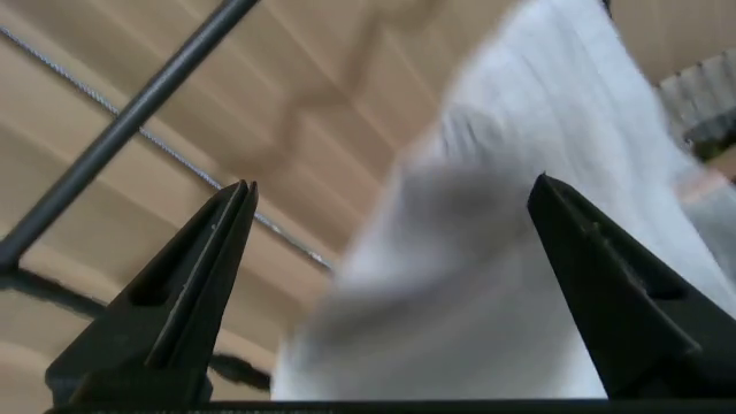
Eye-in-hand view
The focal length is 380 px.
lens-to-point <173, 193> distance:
0.627 m
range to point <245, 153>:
0.651 m
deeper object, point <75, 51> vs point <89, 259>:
point <89, 259>
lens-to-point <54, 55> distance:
0.451 m
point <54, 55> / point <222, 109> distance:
0.219 m
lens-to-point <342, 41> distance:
0.655 m
